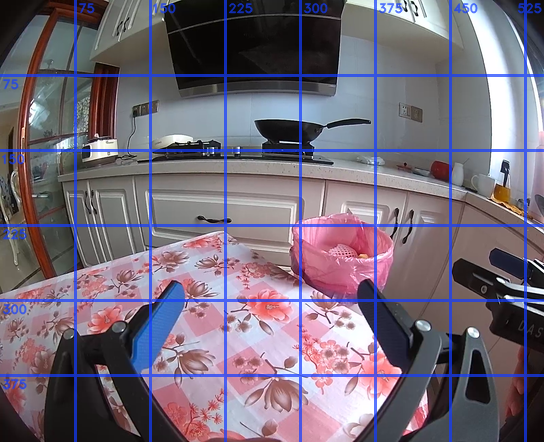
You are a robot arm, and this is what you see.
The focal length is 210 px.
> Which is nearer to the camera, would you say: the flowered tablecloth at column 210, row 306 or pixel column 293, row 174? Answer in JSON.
{"estimate": "flowered tablecloth at column 210, row 306"}
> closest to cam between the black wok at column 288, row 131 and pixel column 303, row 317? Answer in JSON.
{"estimate": "pixel column 303, row 317"}
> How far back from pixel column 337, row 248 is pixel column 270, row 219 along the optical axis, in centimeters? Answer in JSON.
{"estimate_cm": 15.9}
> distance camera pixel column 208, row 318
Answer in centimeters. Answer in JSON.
{"estimate_cm": 29.7}
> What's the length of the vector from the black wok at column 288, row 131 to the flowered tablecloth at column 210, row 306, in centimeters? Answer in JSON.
{"estimate_cm": 68.8}
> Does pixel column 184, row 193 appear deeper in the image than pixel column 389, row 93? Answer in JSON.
{"estimate": false}
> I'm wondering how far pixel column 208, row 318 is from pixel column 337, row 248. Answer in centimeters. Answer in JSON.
{"estimate_cm": 37.7}
